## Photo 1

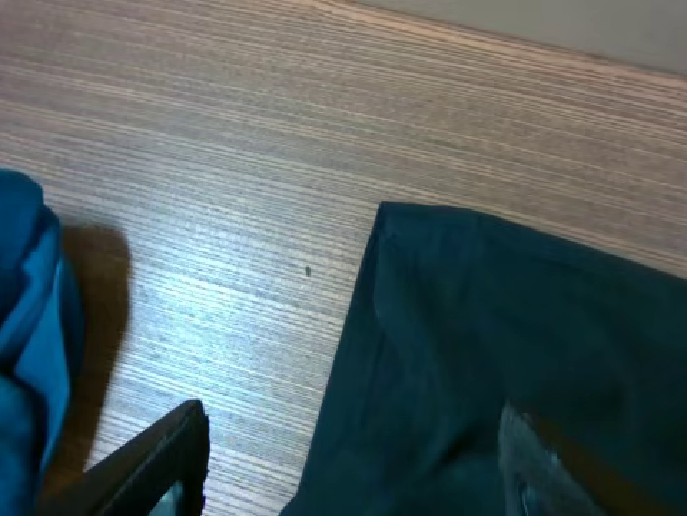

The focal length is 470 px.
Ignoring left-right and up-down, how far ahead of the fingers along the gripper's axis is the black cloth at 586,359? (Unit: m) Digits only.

0.090

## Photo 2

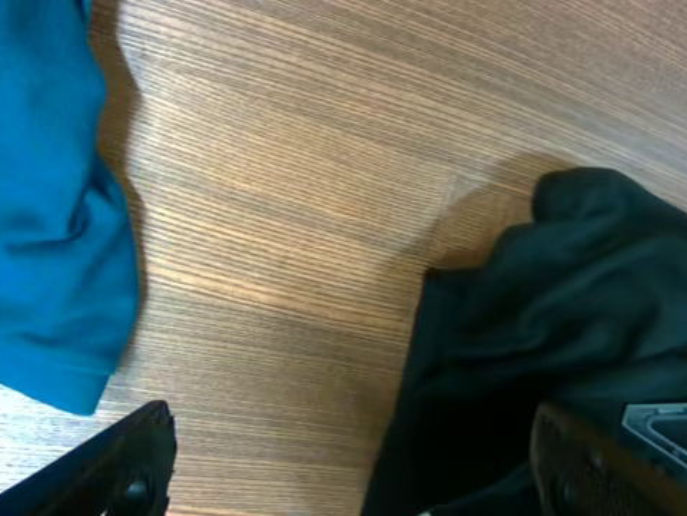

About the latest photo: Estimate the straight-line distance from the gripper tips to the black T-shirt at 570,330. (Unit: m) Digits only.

0.188

